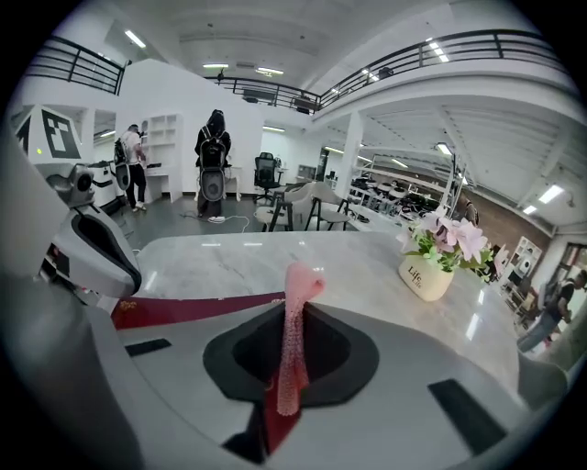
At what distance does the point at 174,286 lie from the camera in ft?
0.57

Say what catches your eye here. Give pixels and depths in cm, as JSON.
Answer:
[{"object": "book", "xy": [198, 307], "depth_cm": 12.0}, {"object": "cloth", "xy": [293, 339], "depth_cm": 8.4}]

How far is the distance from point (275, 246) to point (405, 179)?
7.527 feet

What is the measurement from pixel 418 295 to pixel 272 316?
331 millimetres

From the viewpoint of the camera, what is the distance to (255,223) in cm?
212.8

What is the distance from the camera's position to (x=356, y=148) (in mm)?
2520

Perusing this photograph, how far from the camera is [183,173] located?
2.55m

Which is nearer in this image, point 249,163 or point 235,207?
point 235,207

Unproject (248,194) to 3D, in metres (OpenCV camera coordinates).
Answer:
(-1.189, -0.986, 3.254)

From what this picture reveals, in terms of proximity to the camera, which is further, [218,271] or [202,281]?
[218,271]

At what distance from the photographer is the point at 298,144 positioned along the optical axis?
14.133 ft

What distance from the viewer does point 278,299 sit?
0.15 metres

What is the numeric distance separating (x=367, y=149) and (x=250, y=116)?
8.809ft

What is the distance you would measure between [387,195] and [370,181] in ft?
1.94

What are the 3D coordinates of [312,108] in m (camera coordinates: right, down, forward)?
(0.532, -4.114, 3.614)

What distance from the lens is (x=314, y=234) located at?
0.42m

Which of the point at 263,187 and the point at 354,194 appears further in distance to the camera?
the point at 354,194

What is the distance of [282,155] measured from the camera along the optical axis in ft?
14.16
